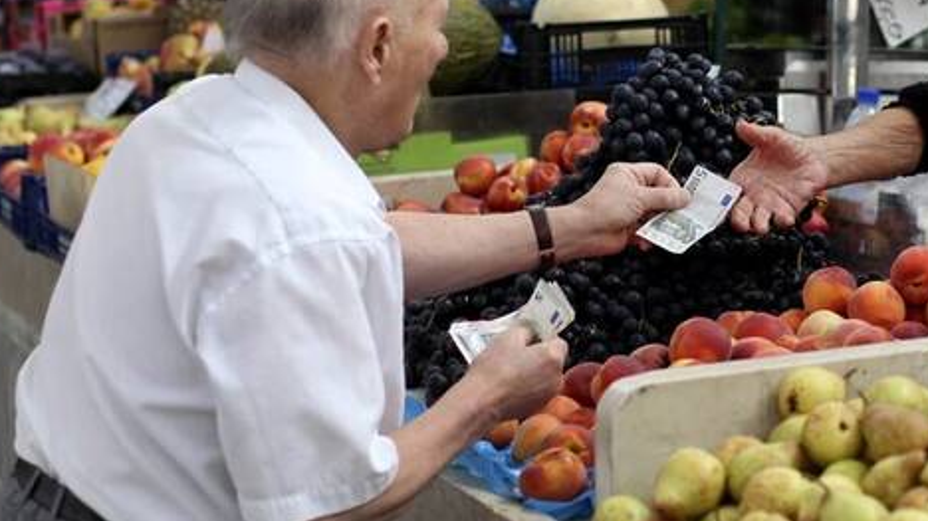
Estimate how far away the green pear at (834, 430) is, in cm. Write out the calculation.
Endpoints: (830, 401), (830, 466)
Actual size ~ 7.2 cm
Apparent size = 466 - 401 = 65 px
Focal length ~ 2330 px
Distance from the camera = focal length * actual size / apparent size = 2330 * 7.2 / 65 = 258.1 cm
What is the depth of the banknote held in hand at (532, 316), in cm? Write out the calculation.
Endpoints: (458, 352), (567, 297)
Actual size ~ 15.1 cm
Apparent size = sqrt((567 - 458)**2 + (352 - 297)**2) = 122 px
Distance from the camera = focal length * actual size / apparent size = 2330 * 15.1 / 122 = 288.4 cm
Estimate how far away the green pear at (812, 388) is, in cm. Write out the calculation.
Endpoints: (778, 411), (846, 382)
Actual size ~ 8.5 cm
Apparent size = sqrt((846 - 778)**2 + (411 - 382)**2) = 74 px
Distance from the camera = focal length * actual size / apparent size = 2330 * 8.5 / 74 = 267.6 cm
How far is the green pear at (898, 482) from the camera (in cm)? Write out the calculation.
Endpoints: (872, 496), (920, 451)
Actual size ~ 7.0 cm
Apparent size = sqrt((920 - 872)**2 + (496 - 451)**2) = 66 px
Distance from the camera = focal length * actual size / apparent size = 2330 * 7.0 / 66 = 247.1 cm
